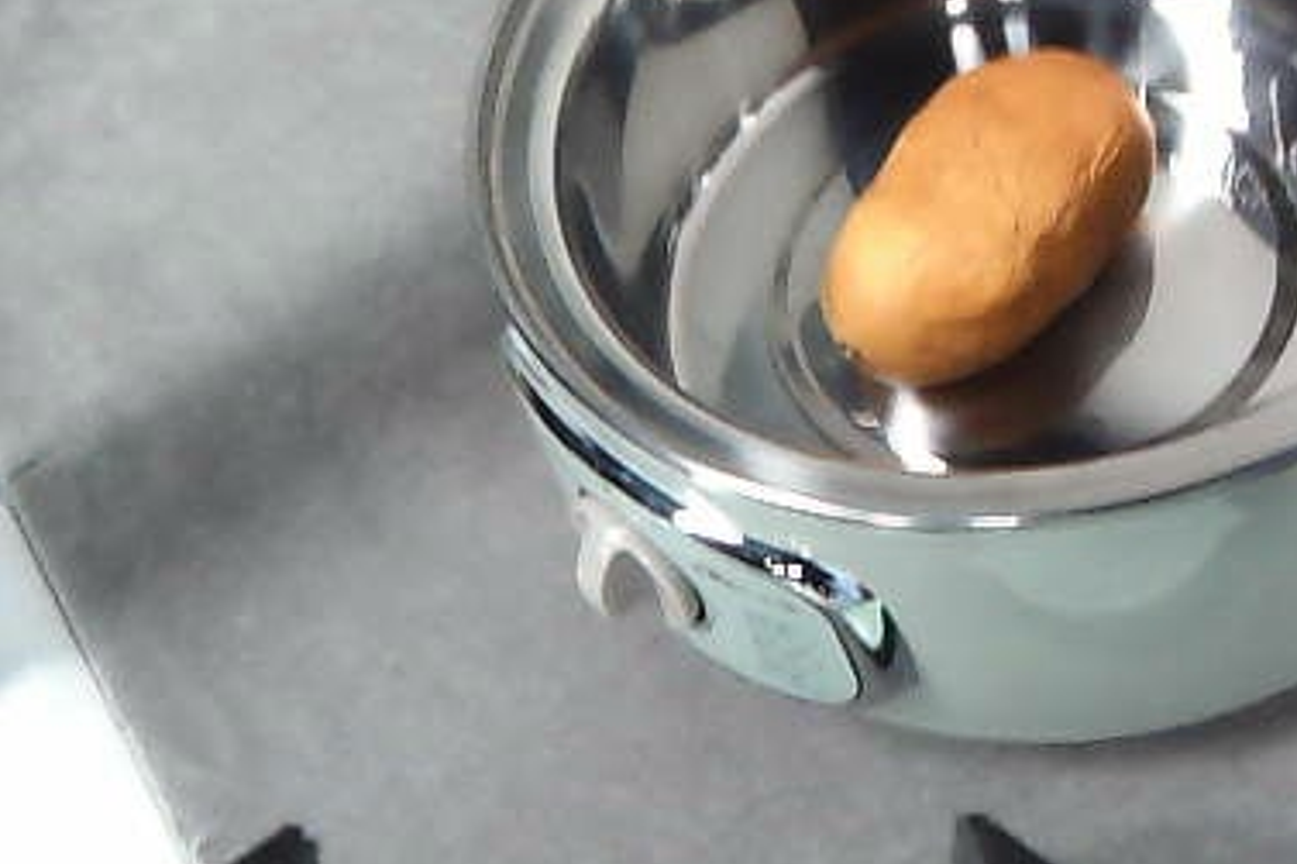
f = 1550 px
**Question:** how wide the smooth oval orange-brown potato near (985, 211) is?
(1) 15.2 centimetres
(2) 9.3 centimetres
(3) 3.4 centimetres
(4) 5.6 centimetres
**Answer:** (4) 5.6 centimetres

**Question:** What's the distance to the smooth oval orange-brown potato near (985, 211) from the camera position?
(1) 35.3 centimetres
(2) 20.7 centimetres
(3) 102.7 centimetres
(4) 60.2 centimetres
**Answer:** (1) 35.3 centimetres

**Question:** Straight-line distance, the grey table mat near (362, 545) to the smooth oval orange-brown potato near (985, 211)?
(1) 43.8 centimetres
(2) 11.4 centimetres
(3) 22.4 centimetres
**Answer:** (3) 22.4 centimetres

